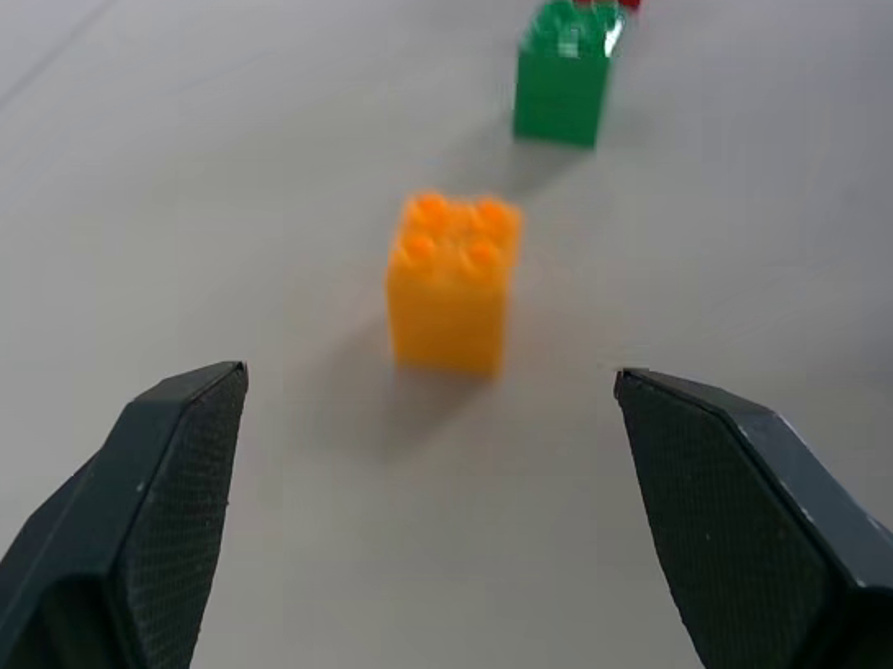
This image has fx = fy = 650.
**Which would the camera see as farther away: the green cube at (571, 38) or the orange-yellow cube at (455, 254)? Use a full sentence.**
Between the orange-yellow cube at (455, 254) and the green cube at (571, 38), the one that lies farther from the camera is the green cube.

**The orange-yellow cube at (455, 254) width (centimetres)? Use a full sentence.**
The orange-yellow cube at (455, 254) is approximately 3.2 centimetres in width.

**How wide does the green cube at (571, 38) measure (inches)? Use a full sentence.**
The width of the green cube at (571, 38) is 1.3 inches.

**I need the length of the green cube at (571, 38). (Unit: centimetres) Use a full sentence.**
Taking its longest dimension, the green cube at (571, 38) measures about 5.5 centimetres.

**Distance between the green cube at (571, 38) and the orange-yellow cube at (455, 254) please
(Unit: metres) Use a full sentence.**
The vector from the green cube at (571, 38) to the orange-yellow cube at (455, 254) has a length of 0.124 metres.

